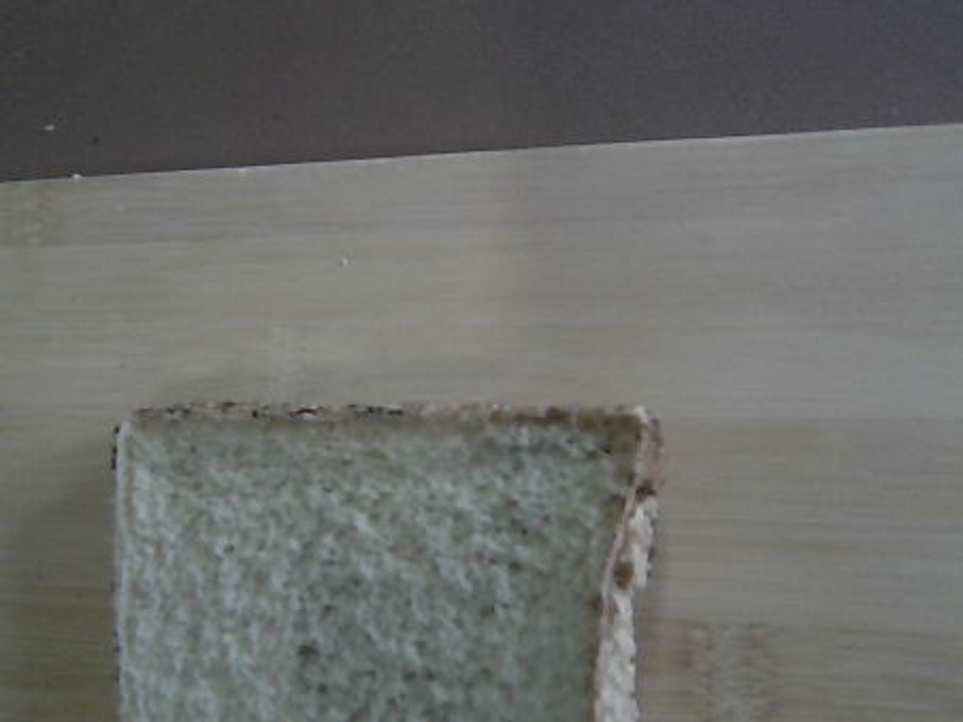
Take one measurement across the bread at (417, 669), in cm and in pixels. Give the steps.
Physical size ~ 8.2 cm
Endpoints: (119, 667), (635, 671)
Size in the image = sqrt((635 - 119)**2 + (671 - 667)**2) = 516 px
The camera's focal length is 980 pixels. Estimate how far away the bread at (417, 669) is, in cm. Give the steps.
Depth = focal length * physical size / size in the image = 980 * 8.2 / 516 = 15.6 cm
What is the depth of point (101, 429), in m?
0.205
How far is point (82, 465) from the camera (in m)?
0.205
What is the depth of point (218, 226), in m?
0.204
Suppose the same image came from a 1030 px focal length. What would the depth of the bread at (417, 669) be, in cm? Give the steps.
Depth = focal length * physical size / size in the image = 1030 * 8.2 / 516 = 16.4 cm
